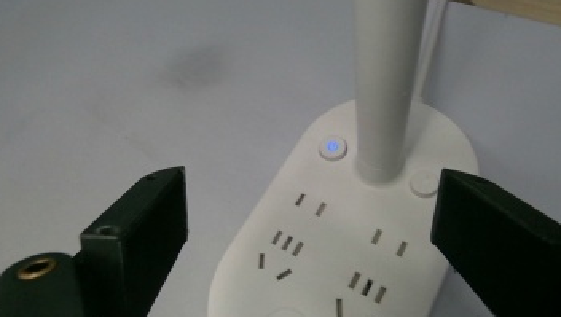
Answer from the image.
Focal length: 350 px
### So how far away from us is the spot at (402, 271) in this picture? Round it. Tell me briefly.
Close to 16 centimetres.

### Say the depth of the slim stem located at (383, 72). Round it. Answer in a sentence.
I'd estimate 12 centimetres.

### So how far is the spot at (402, 271) from the slim stem located at (383, 72)? Round it. Answer in a sentence.
My estimate is 9 centimetres.

### Which is more close to camera, the spot at (209, 285) or the spot at (306, 94)? Answer in a sentence.
The spot at (209, 285) is the nearer one.

